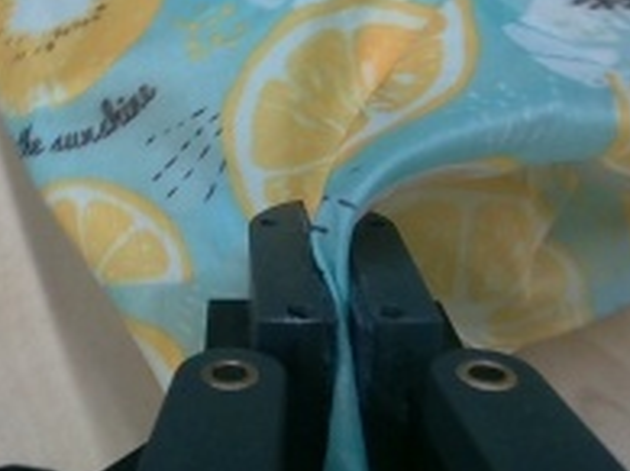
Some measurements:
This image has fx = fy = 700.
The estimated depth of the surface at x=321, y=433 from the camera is 8 cm.
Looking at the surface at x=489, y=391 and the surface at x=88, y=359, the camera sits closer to the surface at x=489, y=391.
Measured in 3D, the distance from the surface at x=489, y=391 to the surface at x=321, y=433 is 2 cm.
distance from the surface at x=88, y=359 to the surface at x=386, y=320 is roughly 11 cm
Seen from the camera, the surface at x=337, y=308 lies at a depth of 9 cm.
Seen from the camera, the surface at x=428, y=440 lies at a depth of 7 cm.
